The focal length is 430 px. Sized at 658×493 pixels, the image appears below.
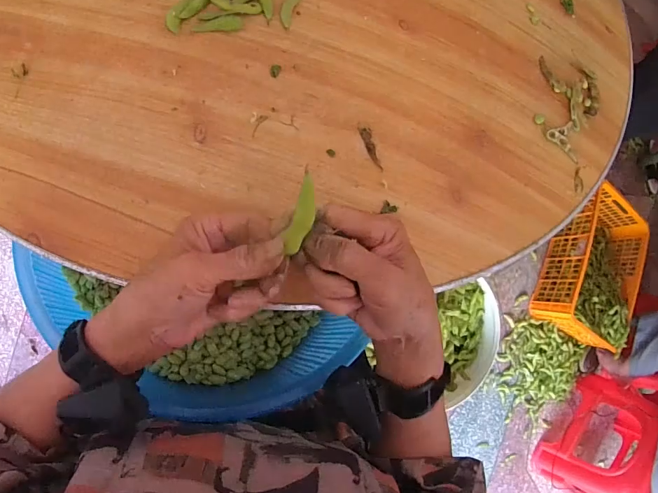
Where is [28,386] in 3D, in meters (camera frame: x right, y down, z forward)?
(-0.225, 0.110, 0.257)

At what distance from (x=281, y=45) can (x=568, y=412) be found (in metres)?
1.525

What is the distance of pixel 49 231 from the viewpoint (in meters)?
0.307

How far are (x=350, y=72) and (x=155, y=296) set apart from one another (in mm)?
265

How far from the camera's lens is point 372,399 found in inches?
13.22

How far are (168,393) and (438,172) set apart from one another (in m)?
0.352

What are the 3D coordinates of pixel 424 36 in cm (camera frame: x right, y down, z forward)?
(10.9, -21.3, 40.0)

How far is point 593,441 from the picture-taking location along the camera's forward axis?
135.1 cm

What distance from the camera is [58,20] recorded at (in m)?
0.316

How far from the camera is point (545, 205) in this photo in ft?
1.369

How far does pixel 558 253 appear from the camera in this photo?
126.0 centimetres

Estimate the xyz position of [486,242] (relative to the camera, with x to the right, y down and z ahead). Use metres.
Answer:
(0.155, -0.005, 0.399)

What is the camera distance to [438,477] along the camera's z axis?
0.347 meters

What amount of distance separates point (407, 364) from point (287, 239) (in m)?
0.143

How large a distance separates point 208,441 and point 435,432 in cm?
19.9

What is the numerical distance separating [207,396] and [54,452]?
0.576 feet

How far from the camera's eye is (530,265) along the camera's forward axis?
1.301 meters

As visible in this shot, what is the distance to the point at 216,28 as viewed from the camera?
34.7cm
